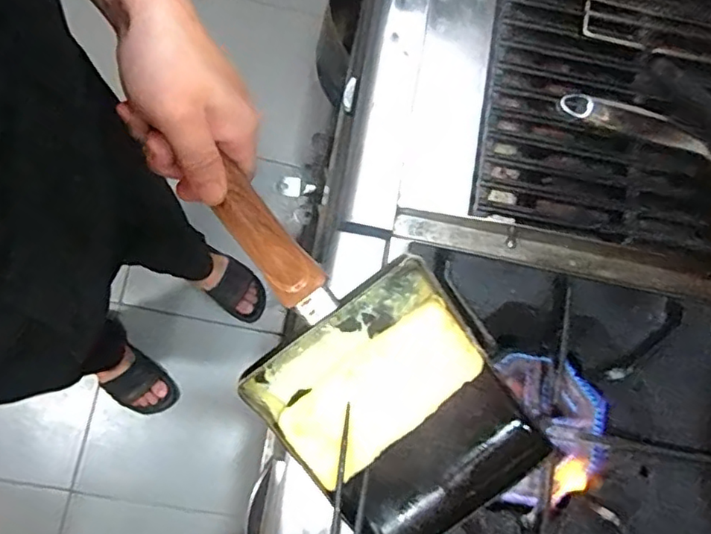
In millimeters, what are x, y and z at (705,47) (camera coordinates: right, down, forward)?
(372, -234, 625)

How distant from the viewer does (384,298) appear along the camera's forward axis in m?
0.431

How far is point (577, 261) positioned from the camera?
621 mm

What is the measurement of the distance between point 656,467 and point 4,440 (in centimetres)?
126.1

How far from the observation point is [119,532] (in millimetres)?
1229

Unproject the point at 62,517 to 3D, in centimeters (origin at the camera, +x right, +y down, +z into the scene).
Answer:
(-61.1, 52.2, 122.8)

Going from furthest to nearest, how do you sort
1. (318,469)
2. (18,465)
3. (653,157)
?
1. (18,465)
2. (653,157)
3. (318,469)

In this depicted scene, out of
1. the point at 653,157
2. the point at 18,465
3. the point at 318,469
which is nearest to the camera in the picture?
the point at 318,469

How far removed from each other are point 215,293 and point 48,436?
46.1 cm

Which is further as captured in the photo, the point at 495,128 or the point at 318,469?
the point at 495,128

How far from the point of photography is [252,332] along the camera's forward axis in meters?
1.352

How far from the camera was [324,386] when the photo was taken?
42.9cm

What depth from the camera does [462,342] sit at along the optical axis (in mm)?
423

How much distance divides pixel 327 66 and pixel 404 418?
2.892ft

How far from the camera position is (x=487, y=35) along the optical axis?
2.142ft

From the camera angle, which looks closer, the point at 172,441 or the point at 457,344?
the point at 457,344

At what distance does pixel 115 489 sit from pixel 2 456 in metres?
0.246

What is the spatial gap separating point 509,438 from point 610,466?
194mm

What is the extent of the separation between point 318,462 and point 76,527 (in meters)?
1.060

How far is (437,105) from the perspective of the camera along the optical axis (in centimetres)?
79.0

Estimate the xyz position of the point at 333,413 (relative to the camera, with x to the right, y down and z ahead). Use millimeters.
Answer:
(-16, 106, 425)

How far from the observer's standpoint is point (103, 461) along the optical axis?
50.21 inches

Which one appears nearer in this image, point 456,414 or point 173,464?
point 456,414
